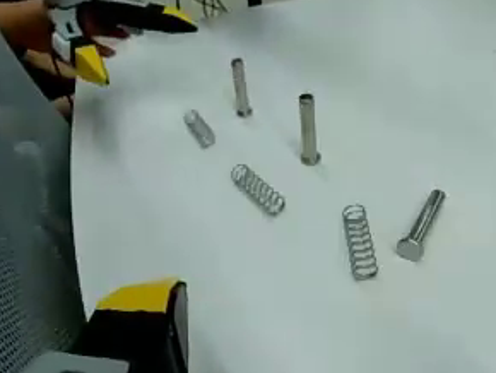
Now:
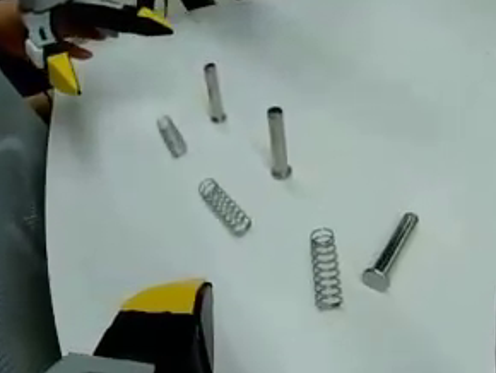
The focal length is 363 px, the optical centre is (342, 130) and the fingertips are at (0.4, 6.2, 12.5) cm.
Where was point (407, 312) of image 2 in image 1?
[439, 282]
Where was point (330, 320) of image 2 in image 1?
[366, 291]
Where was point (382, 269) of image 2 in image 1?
[416, 239]
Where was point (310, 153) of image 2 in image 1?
[338, 141]
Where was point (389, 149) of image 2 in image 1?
[412, 136]
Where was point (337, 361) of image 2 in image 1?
[374, 330]
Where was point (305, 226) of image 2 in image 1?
[337, 204]
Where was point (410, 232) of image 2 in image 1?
[439, 206]
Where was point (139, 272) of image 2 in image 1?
[168, 259]
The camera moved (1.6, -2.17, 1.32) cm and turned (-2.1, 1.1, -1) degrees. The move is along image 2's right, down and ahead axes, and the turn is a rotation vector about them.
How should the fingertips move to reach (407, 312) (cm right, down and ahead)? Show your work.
Match in image 1: (439, 282)
Lens distortion: too large to triangulate
Depth by eye ≈ 18.7 cm
Right of the camera ≈ 3.7 cm
Down from the camera ≈ 10.4 cm
From the fingertips = (right, down, depth) - fingertips = (3.7, 10.4, 18.7) - (0.4, 6.2, 12.5) = (3.3, 4.2, 6.2) cm
Between the fingers? no
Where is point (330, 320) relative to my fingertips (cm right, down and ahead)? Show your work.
Match in image 1: (366, 291)
Lens distortion: too large to triangulate
Depth by eye ≈ 18.3 cm
Right of the camera ≈ -0.7 cm
Down from the camera ≈ 10.7 cm
From the fingertips = (right, down, depth) - fingertips = (-0.7, 10.7, 18.3) - (0.4, 6.2, 12.5) = (-1.1, 4.5, 5.8) cm
Between the fingers? no
